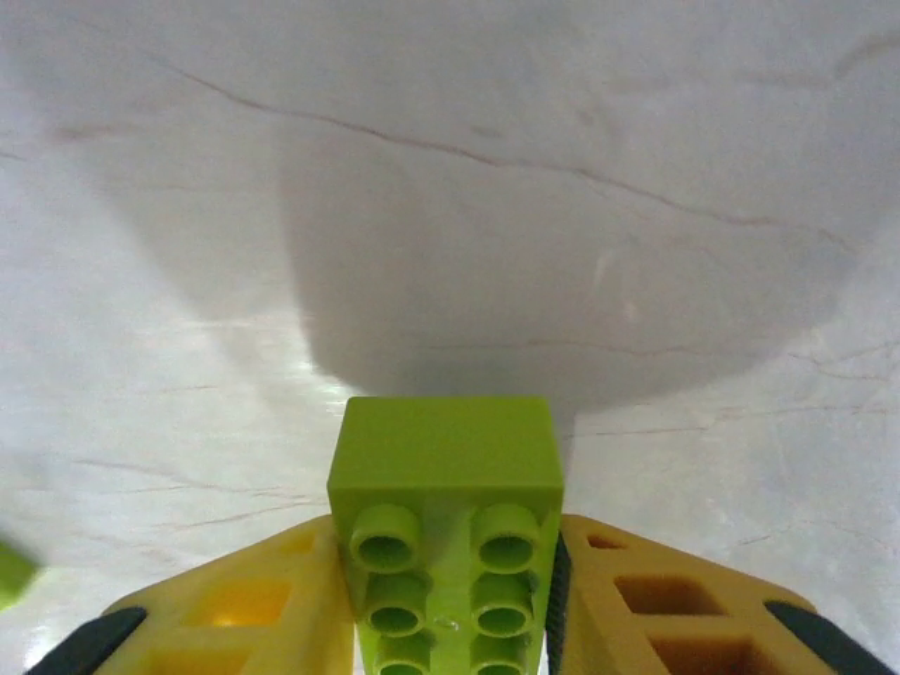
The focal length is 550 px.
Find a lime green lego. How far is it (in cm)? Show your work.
Pixel: (445, 485)
Edge pixels: (338, 536), (556, 536)
Apparent span = 556 - 338 = 218 px
Real span ≈ 3.1 cm
Depth = focal length × real span / apparent span = 550 × 3.1 / 218 = 7.8 cm
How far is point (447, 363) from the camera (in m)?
0.103
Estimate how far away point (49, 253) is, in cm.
9.3
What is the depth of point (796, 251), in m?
0.090
